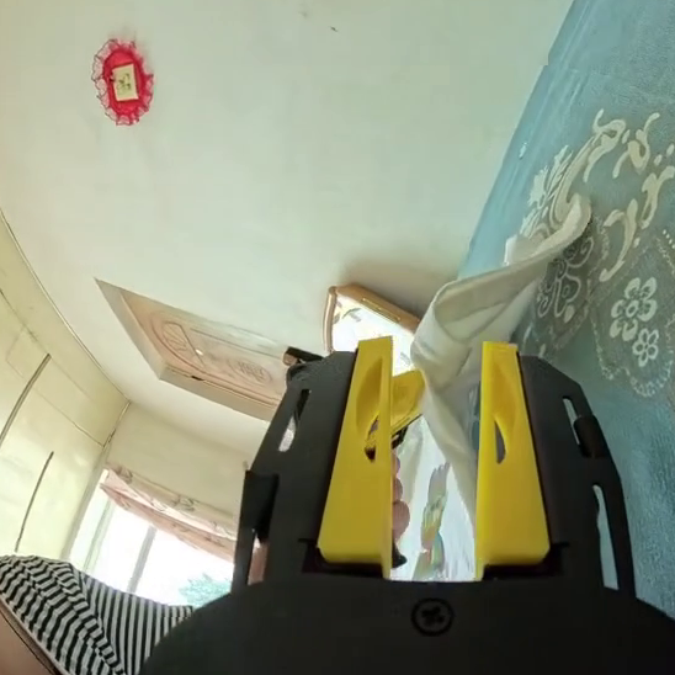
Are the camera and point (153, 293) separated by more than 2.7 metres? True or false?
False

Point (157, 171) — depth? Measure in m.
0.92 metres

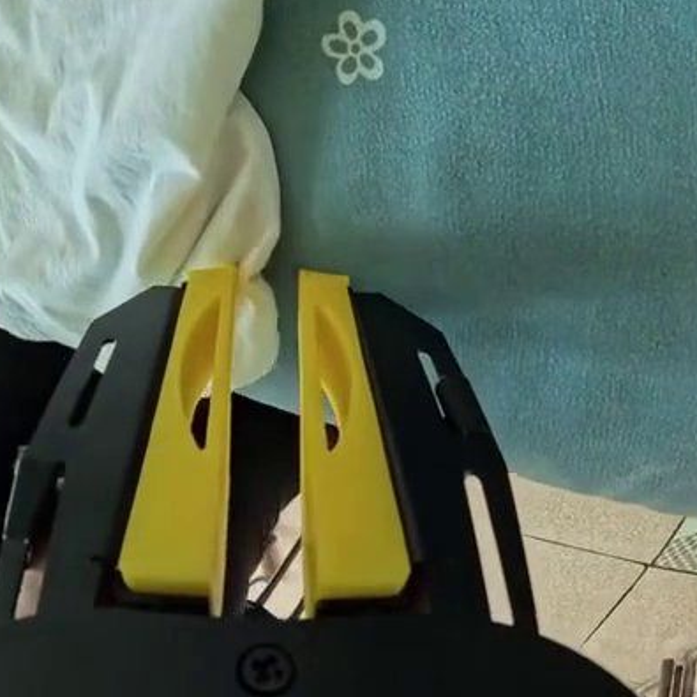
Are the camera and point (546, 339) separated by more than 0.09 metres? True or false?
True

Point (576, 104) — depth? Measure in m.
0.12 metres

